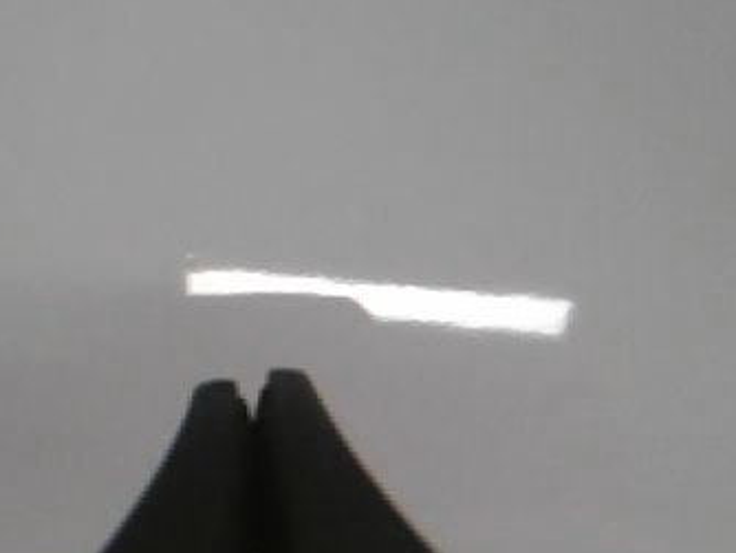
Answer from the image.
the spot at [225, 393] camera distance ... 11.1 cm
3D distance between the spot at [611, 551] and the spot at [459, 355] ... 4.2 cm
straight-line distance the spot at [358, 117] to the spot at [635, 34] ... 5.4 cm
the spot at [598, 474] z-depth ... 19.9 cm
